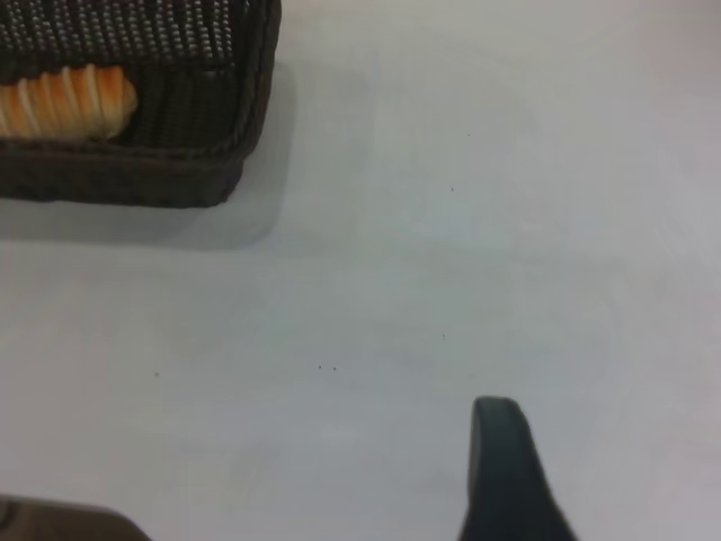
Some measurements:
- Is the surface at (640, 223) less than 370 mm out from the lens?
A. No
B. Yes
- A. No
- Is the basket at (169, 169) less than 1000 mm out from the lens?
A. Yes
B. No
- A. Yes
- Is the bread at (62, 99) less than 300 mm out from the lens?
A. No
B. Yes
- A. No
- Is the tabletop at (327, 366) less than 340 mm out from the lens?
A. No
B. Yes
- A. No
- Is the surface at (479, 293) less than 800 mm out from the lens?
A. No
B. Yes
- B. Yes
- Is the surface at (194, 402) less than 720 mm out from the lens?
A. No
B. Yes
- B. Yes
